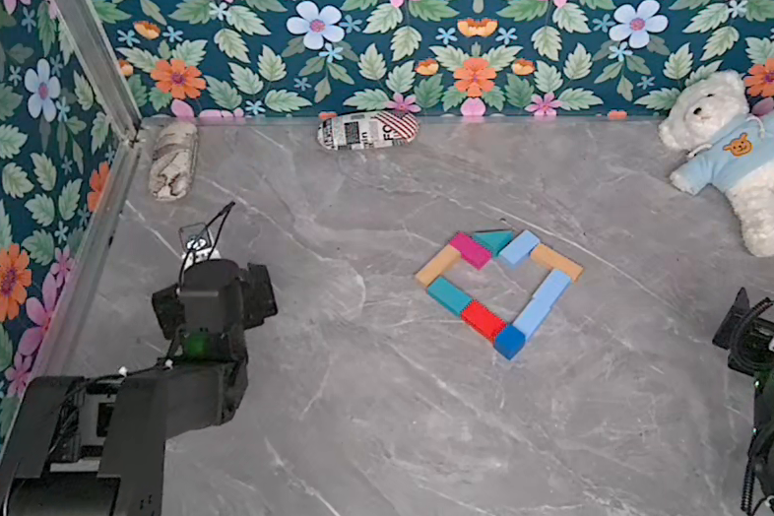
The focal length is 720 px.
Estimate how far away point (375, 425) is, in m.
0.90
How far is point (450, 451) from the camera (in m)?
0.88
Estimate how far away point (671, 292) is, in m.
1.01
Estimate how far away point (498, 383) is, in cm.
93.1
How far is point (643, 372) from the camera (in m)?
0.94
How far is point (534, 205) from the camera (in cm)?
111.3
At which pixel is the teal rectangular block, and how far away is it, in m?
(444, 290), 1.017 m
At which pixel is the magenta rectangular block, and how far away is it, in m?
(472, 251), 1.050 m
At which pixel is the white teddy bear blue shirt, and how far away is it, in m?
(738, 147), 1.072 m
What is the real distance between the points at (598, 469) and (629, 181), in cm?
46.5
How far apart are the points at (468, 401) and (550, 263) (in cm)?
23.6
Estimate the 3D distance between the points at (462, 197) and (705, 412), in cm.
45.6
